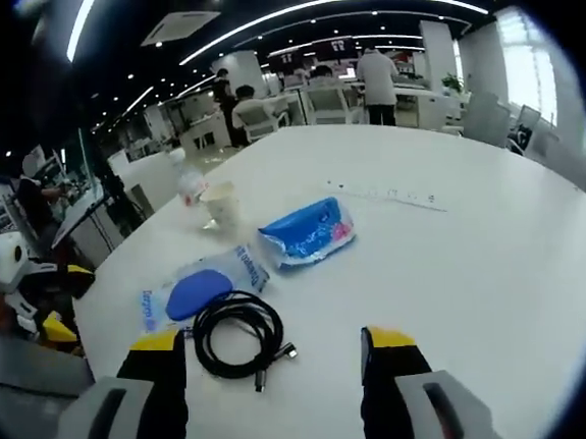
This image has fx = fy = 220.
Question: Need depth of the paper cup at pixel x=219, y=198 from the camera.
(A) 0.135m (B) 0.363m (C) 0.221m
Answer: B

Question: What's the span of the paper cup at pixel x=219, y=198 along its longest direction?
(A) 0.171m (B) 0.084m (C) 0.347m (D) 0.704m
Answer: B

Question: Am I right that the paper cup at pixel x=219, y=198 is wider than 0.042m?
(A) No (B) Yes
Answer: B

